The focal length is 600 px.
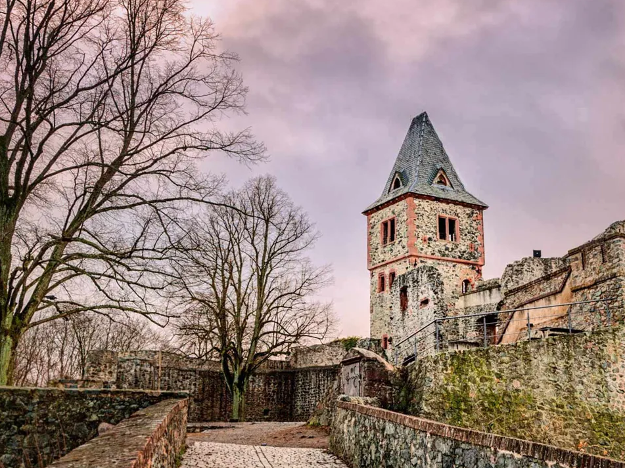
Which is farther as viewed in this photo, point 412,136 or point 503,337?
point 412,136

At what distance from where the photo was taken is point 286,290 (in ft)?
91.1

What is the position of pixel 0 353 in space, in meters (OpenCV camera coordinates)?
(-6.05, 2.32, 11.67)

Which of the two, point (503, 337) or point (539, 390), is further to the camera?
point (503, 337)

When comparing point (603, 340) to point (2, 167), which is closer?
point (2, 167)

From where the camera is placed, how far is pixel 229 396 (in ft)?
93.8

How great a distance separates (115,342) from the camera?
4127 cm

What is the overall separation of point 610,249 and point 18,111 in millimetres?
15872

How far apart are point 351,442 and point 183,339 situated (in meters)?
16.8

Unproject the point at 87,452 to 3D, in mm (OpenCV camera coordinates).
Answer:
(-1897, 1848, 5091)

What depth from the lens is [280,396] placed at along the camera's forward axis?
1158 inches

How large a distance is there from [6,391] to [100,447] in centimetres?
374

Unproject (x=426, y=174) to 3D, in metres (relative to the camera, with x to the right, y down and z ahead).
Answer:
(7.13, -3.75, 37.87)

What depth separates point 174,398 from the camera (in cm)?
963

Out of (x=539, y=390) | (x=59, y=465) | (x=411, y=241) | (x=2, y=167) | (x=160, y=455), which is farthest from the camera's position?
(x=411, y=241)

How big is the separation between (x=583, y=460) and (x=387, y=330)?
3099 centimetres

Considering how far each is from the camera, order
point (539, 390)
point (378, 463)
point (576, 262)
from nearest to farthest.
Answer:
1. point (378, 463)
2. point (539, 390)
3. point (576, 262)

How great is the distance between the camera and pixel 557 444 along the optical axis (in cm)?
1460

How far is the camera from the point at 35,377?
124 feet

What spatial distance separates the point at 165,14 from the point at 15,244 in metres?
6.42

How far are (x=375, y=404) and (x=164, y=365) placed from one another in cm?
1477

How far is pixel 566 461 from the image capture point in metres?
4.71

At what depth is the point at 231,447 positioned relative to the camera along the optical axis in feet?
38.9
